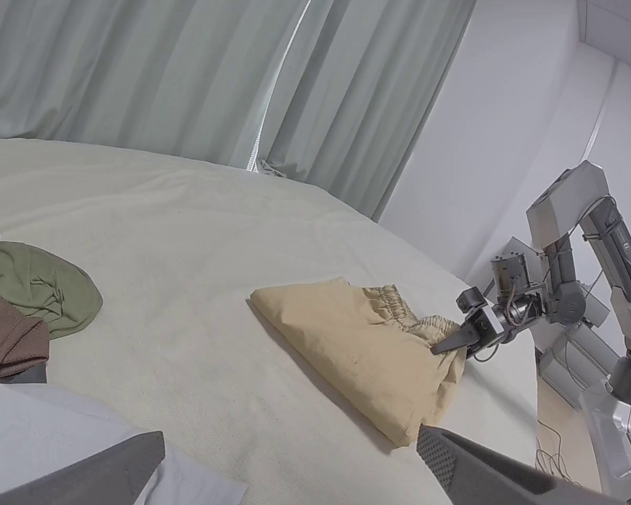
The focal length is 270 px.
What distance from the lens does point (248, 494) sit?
0.137 m

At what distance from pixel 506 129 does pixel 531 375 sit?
217.5 centimetres

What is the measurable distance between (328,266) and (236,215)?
0.822 feet

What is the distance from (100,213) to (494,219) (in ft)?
8.459

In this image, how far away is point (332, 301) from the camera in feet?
1.210

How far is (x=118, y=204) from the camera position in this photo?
0.433 metres

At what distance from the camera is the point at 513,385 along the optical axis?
46.9 centimetres

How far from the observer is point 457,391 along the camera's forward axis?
360 millimetres

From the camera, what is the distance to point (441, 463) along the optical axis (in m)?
0.069

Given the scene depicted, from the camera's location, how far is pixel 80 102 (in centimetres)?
73.5

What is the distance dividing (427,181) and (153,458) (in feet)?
8.047

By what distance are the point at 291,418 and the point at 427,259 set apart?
1.139 m

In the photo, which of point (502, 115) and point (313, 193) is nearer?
point (313, 193)

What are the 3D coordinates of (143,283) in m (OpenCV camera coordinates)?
(-0.205, 0.032, 0.286)

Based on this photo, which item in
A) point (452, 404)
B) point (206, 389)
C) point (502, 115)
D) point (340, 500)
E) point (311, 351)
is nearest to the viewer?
point (340, 500)

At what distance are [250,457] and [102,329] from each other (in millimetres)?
181

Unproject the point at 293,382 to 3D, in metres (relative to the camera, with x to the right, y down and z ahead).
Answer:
(-0.020, 0.132, 0.256)

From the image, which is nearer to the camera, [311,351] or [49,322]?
[49,322]

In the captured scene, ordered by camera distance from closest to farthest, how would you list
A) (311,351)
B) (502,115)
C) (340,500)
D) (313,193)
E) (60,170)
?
(340,500) < (311,351) < (60,170) < (313,193) < (502,115)

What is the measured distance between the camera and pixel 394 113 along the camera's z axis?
183.4cm

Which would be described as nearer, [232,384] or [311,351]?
[232,384]

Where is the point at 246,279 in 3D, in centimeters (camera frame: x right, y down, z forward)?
(-10.1, 3.9, 39.3)

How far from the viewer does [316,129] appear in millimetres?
1542
